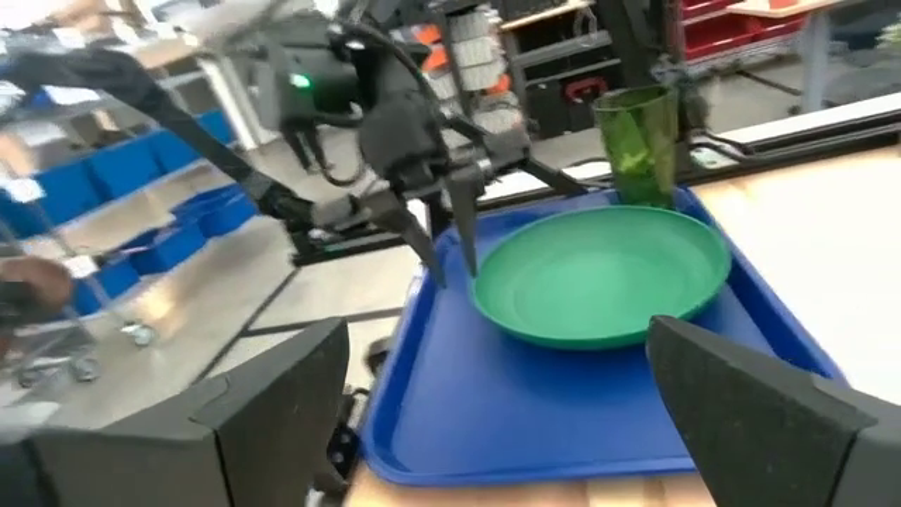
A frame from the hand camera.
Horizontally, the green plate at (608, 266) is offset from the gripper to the right.
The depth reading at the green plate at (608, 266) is fifty centimetres.
